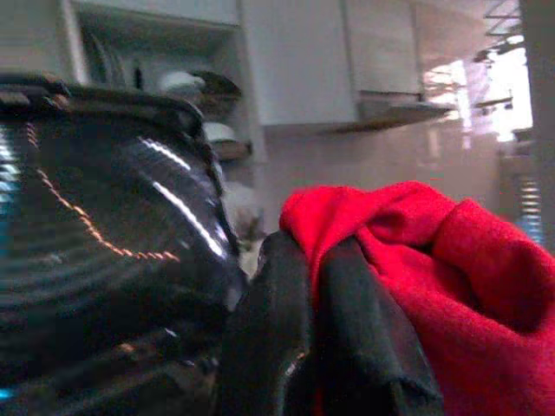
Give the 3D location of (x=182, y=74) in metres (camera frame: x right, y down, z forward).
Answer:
(-0.270, -0.368, 0.969)

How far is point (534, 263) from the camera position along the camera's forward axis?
0.242ft

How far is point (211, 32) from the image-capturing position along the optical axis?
95.8 centimetres

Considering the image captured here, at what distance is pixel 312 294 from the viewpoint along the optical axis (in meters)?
0.07

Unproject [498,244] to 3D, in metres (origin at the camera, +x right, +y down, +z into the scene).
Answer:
(0.051, 0.009, 0.083)

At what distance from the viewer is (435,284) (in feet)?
0.29

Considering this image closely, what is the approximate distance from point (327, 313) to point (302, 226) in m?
0.02

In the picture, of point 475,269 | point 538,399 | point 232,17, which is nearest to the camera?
point 538,399

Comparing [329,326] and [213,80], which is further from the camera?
[213,80]

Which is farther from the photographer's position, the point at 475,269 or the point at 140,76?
the point at 140,76

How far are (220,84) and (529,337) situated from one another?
104.2 centimetres

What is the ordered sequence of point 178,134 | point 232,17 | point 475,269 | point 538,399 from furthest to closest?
point 232,17 > point 178,134 > point 475,269 > point 538,399

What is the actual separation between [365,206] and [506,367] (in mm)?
45

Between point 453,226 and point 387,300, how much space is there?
0.136ft

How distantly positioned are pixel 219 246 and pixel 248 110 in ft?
2.05

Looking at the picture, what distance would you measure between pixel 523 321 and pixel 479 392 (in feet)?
0.06

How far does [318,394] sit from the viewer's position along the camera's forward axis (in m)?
0.06

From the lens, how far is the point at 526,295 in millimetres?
74

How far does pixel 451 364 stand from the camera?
0.232 feet

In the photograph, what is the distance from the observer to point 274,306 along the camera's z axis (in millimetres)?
61

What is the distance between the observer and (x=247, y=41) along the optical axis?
1042 millimetres

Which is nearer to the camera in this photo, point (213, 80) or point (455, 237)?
point (455, 237)

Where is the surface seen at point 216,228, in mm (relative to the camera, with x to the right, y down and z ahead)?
(-91, 29, 501)
